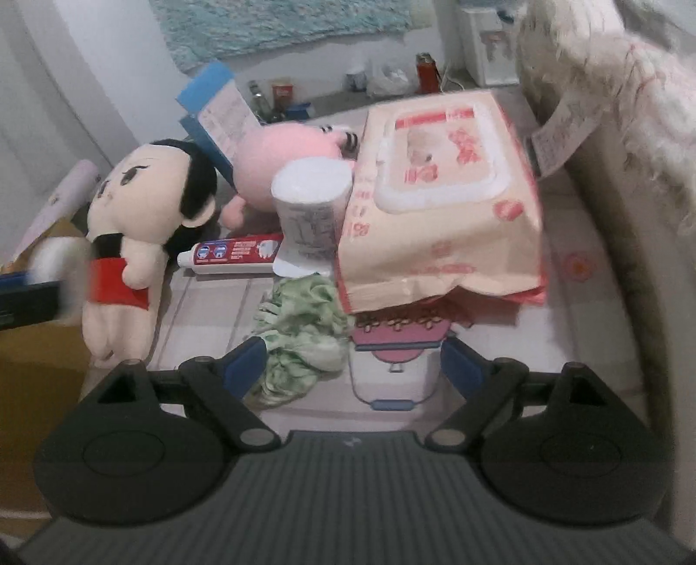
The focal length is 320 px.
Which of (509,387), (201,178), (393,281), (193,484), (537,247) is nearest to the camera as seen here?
(193,484)

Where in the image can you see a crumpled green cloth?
(300, 335)

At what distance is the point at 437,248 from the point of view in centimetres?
16.2

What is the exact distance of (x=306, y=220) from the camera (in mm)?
184

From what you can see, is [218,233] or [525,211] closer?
[525,211]

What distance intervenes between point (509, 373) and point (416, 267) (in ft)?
0.31

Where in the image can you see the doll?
(144, 208)

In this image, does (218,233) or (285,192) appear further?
(218,233)

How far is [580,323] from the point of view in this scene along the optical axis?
0.16 metres

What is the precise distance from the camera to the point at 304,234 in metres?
0.19

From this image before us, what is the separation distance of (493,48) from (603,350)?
55.55 inches

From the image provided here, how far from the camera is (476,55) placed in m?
1.10

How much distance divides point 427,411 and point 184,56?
1.94 metres

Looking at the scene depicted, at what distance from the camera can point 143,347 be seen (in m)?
0.23

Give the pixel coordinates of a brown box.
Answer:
[39, 370]

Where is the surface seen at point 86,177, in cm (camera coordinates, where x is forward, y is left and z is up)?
(84.8, 97.7, 33.5)

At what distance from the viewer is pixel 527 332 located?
16.9 centimetres

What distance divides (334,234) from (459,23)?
1.49 meters

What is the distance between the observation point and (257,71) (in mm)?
1436

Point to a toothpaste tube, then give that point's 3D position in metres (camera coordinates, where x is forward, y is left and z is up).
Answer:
(235, 256), at (0.248, 0.095, 0.011)

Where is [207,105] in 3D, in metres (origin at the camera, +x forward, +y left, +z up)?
(0.241, 0.131, 0.146)
